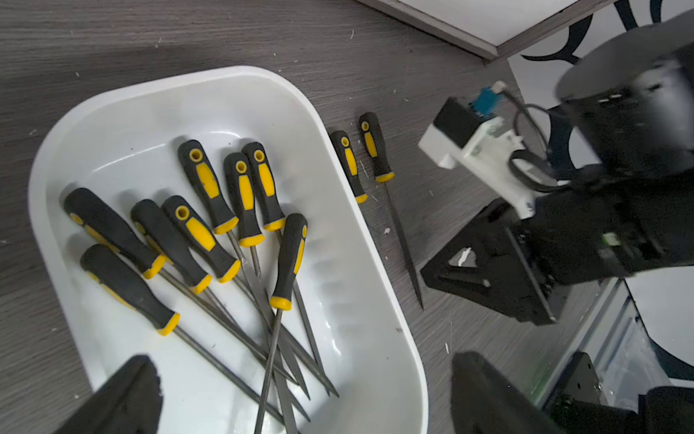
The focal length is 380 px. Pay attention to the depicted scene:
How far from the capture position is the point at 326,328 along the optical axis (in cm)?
29.2

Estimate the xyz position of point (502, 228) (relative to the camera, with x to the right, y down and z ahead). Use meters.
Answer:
(0.097, 0.004, 0.260)

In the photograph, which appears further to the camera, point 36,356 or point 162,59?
point 162,59

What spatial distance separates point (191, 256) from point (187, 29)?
0.528ft

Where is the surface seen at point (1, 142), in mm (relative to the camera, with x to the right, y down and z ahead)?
(-185, -37, 179)

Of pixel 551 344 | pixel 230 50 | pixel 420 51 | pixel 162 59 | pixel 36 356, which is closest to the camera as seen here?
pixel 36 356

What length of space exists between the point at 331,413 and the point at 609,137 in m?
0.232

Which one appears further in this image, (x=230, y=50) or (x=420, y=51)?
(x=420, y=51)

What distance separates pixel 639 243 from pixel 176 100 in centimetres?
27.1

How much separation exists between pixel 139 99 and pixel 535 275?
252mm

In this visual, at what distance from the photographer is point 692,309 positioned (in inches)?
26.00

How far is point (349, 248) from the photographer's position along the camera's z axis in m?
0.260

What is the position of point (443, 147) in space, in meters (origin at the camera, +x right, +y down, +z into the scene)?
(0.070, -0.050, 0.292)

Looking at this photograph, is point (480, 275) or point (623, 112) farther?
point (480, 275)

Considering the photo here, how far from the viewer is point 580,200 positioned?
0.249 metres

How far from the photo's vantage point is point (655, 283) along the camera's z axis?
0.679 meters

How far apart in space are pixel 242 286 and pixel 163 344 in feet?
0.182

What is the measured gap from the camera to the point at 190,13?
0.860ft

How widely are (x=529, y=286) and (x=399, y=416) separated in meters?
0.111

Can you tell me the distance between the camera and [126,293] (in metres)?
0.189

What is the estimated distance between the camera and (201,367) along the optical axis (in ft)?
0.749

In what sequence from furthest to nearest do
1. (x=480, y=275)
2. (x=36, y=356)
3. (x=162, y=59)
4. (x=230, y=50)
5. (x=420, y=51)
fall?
(x=420, y=51), (x=480, y=275), (x=230, y=50), (x=162, y=59), (x=36, y=356)

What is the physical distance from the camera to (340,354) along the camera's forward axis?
0.295 m
